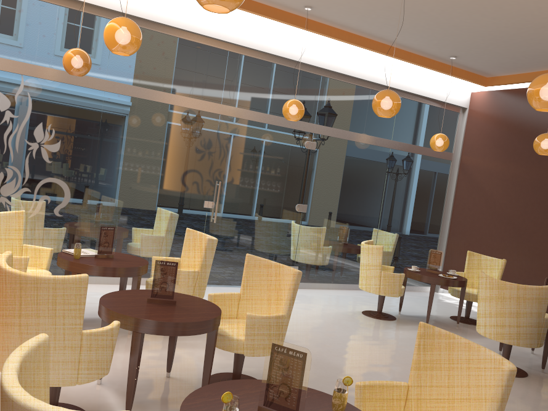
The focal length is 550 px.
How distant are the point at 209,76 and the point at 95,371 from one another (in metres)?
5.23

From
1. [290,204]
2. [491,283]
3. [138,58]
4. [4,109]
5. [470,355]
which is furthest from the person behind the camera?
[290,204]

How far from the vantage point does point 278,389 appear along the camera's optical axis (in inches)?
91.0

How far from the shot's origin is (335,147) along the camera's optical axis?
889cm

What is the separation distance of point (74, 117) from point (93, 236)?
1540mm

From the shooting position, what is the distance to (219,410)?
2327mm

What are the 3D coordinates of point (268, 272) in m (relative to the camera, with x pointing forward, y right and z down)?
(4.68, -0.05, 0.57)

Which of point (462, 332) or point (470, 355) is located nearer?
point (470, 355)

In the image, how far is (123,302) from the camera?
3.84m

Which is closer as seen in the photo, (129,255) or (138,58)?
(129,255)

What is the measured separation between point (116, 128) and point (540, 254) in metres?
6.72

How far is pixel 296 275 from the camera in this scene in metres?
4.18

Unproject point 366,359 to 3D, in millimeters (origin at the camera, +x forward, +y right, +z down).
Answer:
(5598, 944, 1574)

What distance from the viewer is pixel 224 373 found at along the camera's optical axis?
15.1 ft

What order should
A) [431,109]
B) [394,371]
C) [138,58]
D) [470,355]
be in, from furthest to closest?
1. [431,109]
2. [138,58]
3. [394,371]
4. [470,355]

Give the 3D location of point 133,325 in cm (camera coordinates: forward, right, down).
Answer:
(352, -91, 78)

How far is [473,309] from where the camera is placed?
9.27m

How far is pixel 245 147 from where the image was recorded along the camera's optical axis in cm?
805

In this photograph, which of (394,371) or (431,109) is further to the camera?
(431,109)

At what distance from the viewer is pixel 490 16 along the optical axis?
6682mm

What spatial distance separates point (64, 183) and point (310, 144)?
3.74 meters

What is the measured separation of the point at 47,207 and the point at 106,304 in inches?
137

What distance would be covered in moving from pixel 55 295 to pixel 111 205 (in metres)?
4.29
